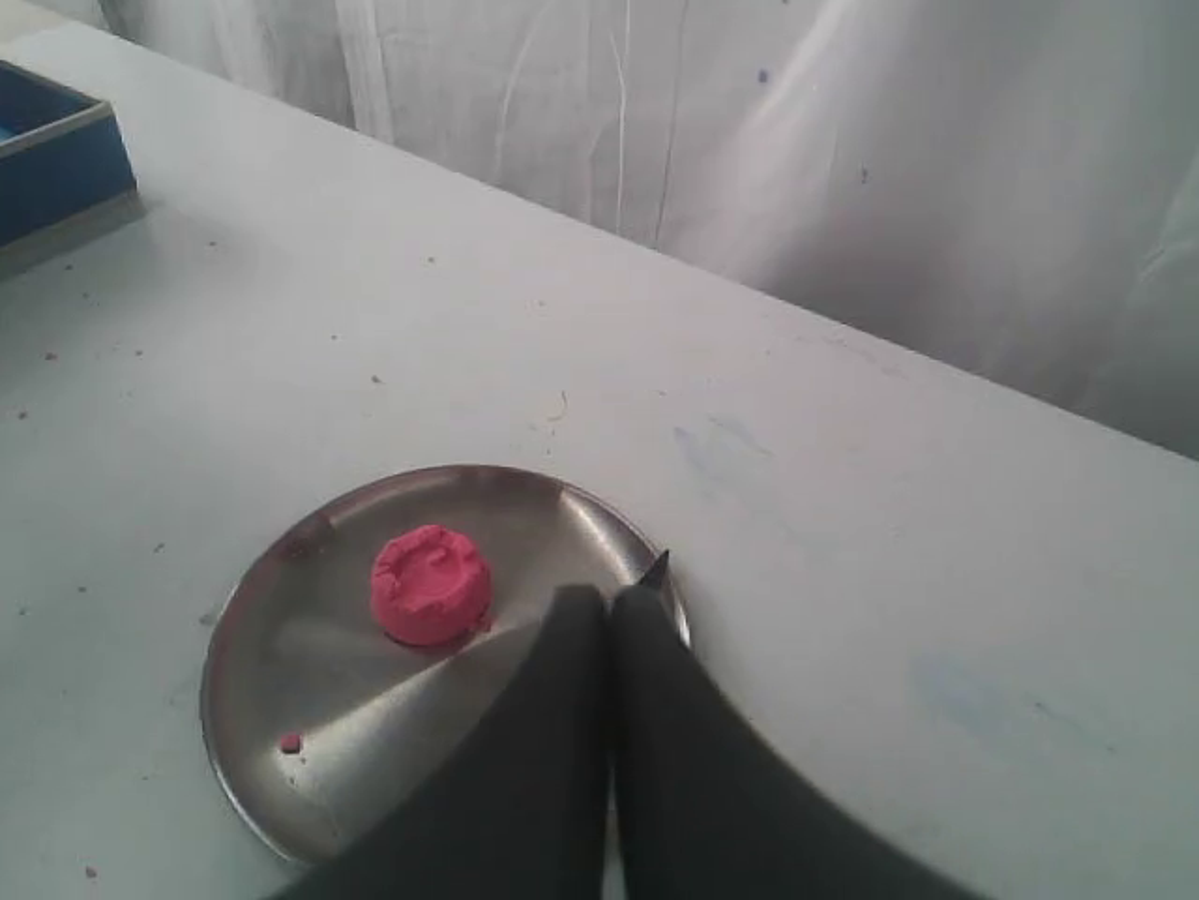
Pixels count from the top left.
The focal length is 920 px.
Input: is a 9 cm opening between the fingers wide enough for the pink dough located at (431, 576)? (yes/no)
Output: yes
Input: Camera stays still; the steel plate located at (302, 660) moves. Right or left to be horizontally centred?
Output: right
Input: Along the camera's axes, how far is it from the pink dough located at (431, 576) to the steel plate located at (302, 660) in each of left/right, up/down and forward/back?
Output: left 6.5 cm, down 4.1 cm, back 2.4 cm
